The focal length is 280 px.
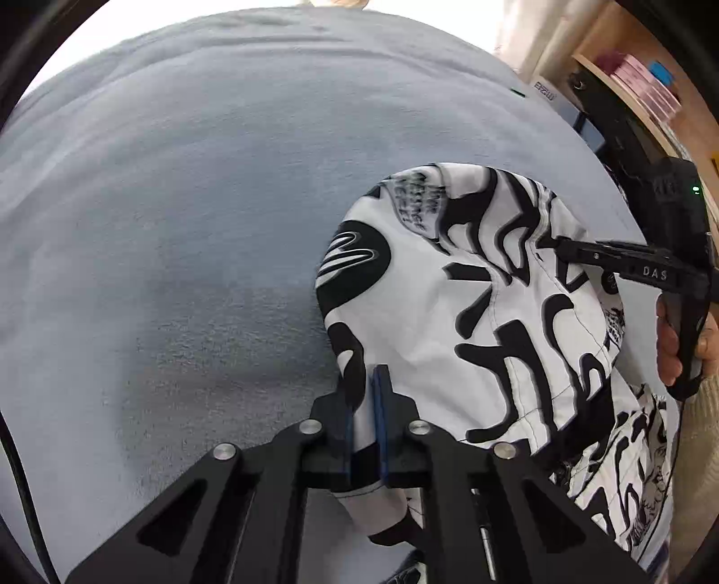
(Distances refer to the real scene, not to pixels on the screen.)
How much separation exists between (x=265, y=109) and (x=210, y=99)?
52 millimetres

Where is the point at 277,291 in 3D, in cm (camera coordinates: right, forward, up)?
(-3.4, 11.3, 0.6)

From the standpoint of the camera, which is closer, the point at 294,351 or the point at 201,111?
the point at 294,351

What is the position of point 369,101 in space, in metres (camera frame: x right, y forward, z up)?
(0.009, 0.176, 0.162)

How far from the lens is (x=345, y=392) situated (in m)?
0.098

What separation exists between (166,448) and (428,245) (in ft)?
0.509

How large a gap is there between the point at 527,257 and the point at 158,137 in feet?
0.855

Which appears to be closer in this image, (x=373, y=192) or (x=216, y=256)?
(x=216, y=256)

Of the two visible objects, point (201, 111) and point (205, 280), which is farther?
point (201, 111)

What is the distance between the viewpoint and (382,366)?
10.7 cm

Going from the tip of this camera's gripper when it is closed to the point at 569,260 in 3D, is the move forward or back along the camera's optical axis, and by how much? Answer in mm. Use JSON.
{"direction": "forward", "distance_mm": 38}

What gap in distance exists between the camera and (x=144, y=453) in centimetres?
7.6

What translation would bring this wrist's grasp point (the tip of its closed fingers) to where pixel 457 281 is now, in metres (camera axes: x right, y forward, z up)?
(0.052, 0.007, 0.047)

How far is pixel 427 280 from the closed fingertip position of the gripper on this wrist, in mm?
58

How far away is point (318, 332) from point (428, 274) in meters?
0.060

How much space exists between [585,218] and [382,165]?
0.784 feet

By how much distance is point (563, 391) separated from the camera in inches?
5.11

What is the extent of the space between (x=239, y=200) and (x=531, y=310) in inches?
6.92

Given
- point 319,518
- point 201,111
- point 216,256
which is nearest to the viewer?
point 319,518

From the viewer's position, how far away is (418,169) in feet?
0.451

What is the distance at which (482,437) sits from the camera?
0.113 m

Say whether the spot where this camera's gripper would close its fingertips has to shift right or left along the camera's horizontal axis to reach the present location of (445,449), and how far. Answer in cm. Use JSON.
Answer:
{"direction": "right", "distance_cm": 2.5}

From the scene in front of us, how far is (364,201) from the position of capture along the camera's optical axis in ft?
0.445

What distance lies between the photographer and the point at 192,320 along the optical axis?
10.0 centimetres

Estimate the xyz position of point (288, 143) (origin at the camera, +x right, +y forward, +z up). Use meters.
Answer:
(-0.041, 0.141, 0.096)

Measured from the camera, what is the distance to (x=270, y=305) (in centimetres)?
11.1

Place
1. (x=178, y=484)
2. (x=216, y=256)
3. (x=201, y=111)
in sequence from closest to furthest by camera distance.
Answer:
(x=178, y=484) → (x=216, y=256) → (x=201, y=111)
